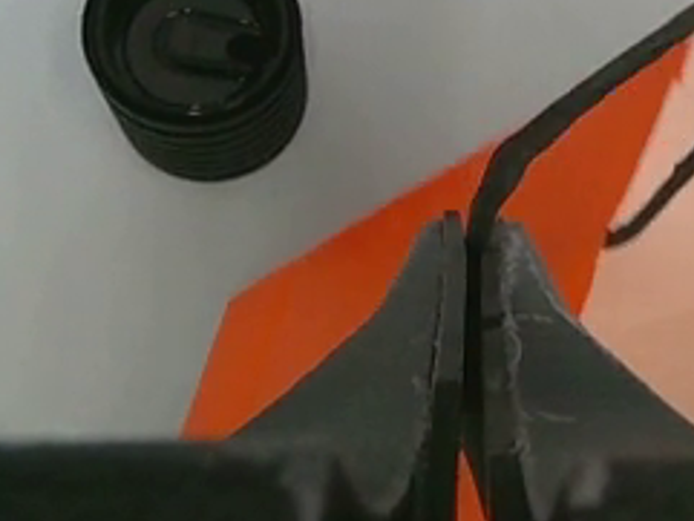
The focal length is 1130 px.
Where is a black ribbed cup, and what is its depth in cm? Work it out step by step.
Pixel: (194, 35)
Opposite edges: (102, 88), (299, 23)
Size in the image = sqrt((299 - 102)**2 + (88 - 23)**2) = 207 px
Actual size ~ 8.6 cm
Distance from the camera = focal length * actual size / size in the image = 1130 * 8.6 / 207 = 46.9 cm
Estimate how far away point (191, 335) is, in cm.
51.6
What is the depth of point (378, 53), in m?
0.57
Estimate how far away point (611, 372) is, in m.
0.09
